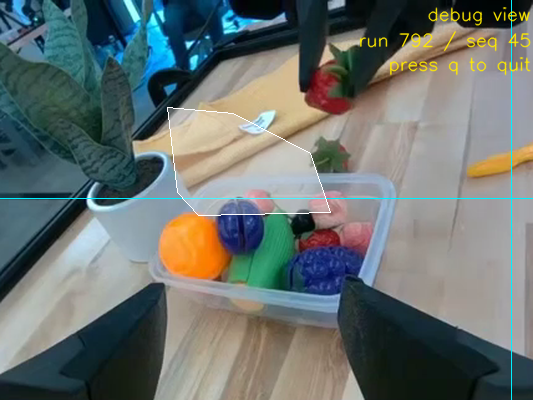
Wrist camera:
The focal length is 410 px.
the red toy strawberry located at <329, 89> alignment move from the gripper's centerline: Right: 2.2 inches; up: 2.0 inches
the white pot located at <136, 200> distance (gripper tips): 10.9 inches
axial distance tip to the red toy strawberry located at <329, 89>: 5.7 inches
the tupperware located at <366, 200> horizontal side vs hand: Right
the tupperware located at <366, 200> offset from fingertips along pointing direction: 7.7 inches
